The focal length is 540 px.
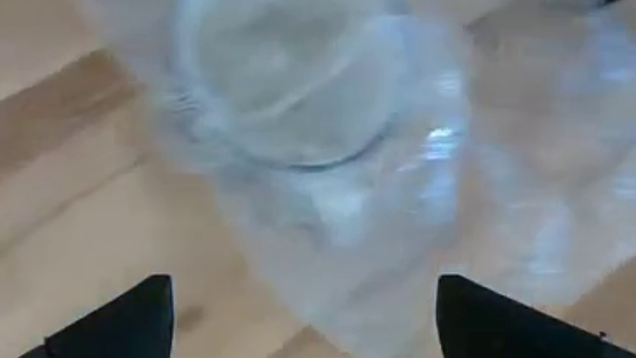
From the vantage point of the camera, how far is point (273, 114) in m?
0.29

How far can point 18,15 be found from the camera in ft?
0.83

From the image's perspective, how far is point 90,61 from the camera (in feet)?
0.86

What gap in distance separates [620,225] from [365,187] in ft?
0.56

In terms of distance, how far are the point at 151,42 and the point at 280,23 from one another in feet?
0.23

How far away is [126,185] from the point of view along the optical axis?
25.8cm

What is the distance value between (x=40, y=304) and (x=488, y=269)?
24.2 centimetres

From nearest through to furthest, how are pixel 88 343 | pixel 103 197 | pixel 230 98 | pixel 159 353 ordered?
pixel 88 343 < pixel 159 353 < pixel 103 197 < pixel 230 98

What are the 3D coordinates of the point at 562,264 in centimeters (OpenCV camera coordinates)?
(14.6, 5.2, 33.5)

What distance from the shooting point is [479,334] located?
0.298 feet

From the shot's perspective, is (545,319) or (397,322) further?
(397,322)

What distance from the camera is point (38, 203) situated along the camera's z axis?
0.797 feet

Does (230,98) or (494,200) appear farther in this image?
(494,200)

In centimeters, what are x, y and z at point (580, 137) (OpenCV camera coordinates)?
(16.2, -2.5, 35.2)

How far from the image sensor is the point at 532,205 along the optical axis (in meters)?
0.33

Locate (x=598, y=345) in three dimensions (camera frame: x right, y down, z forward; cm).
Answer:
(3.9, 2.4, 7.8)

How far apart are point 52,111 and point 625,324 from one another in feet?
1.16

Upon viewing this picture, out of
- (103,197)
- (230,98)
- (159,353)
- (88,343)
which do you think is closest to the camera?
(88,343)

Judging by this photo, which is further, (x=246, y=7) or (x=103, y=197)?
(x=246, y=7)

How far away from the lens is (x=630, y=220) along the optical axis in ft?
1.17

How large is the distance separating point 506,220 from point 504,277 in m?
0.03

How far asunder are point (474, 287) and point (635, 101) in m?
0.33

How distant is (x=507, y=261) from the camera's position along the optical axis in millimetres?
323
